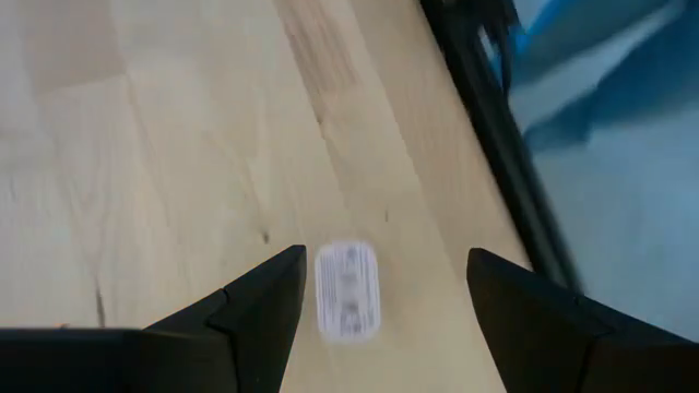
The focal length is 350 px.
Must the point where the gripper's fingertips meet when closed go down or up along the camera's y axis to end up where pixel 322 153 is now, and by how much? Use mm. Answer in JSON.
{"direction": "up", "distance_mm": 47}

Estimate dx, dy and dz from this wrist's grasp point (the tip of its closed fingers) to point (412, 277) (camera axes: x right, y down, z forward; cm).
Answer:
(2.5, 2.7, 9.8)

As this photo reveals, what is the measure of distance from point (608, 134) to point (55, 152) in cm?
34.8

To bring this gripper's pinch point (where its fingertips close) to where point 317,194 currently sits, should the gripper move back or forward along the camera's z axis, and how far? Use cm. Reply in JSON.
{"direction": "forward", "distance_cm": 9.7}

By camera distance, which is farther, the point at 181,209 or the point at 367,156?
the point at 367,156

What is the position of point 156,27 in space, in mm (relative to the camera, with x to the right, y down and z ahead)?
(-116, -102, 207)

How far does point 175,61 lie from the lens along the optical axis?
0.205 meters

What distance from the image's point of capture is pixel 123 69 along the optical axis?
19.9 centimetres

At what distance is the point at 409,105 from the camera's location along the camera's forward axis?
0.228m

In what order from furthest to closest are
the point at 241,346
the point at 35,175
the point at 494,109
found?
the point at 494,109
the point at 35,175
the point at 241,346

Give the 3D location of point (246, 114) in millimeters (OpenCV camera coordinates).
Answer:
(-63, -50, 207)

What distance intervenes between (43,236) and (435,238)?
8.27 inches

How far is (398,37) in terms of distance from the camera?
9.27 inches

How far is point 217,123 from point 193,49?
1.92 inches

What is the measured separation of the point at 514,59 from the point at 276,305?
0.232 metres

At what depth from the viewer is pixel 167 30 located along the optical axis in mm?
208

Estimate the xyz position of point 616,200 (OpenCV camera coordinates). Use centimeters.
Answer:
(18.3, 0.0, 24.3)

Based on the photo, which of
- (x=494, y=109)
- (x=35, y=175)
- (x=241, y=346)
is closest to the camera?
(x=241, y=346)

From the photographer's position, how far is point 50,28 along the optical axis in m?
0.196

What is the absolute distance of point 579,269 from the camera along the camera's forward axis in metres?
0.227

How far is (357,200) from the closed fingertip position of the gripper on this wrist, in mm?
102

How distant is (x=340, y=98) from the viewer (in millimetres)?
220

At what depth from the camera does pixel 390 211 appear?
21.2cm

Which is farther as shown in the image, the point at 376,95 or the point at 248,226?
the point at 376,95

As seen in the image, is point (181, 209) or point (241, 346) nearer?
point (241, 346)

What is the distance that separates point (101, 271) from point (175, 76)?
114mm

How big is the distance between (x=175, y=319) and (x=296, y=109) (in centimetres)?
16.9
